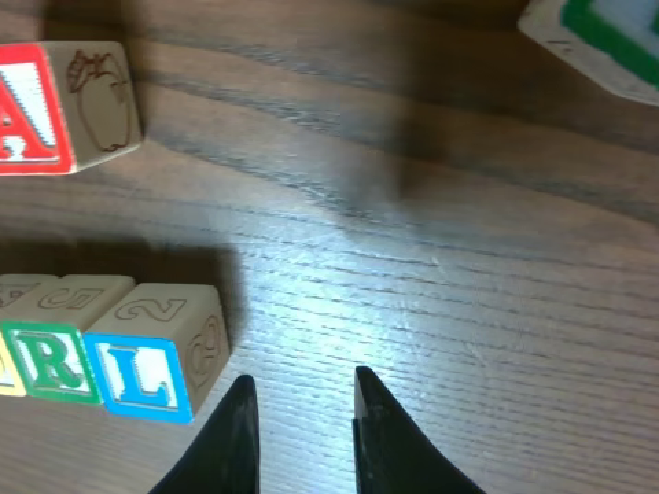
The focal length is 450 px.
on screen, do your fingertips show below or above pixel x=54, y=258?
below

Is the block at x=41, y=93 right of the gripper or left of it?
left

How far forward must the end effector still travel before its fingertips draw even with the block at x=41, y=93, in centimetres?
3.2 cm

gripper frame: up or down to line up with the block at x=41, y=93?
up

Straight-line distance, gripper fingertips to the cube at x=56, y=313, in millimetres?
82 mm

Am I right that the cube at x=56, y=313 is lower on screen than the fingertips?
no

